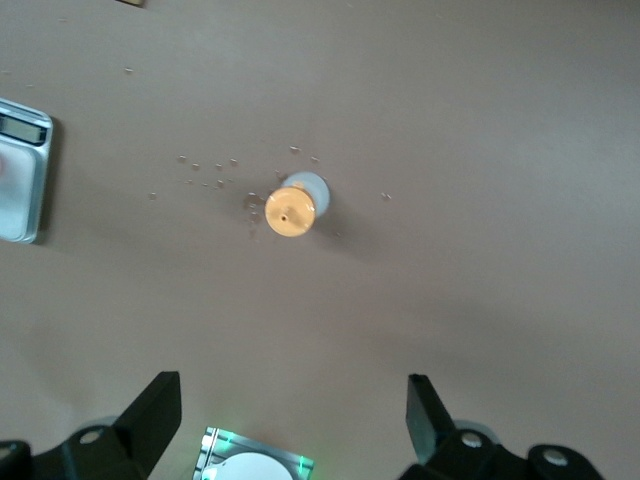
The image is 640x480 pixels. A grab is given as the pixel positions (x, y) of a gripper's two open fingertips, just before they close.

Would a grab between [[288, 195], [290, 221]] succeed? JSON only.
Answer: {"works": false, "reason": "too_narrow"}

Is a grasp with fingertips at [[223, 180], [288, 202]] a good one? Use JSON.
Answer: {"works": false, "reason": "finger_hits_object"}

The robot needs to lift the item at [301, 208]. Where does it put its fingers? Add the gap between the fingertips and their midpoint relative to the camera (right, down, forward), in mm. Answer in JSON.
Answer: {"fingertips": [[271, 183], [315, 233]], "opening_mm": 75, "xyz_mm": [-32, -37, 440]}

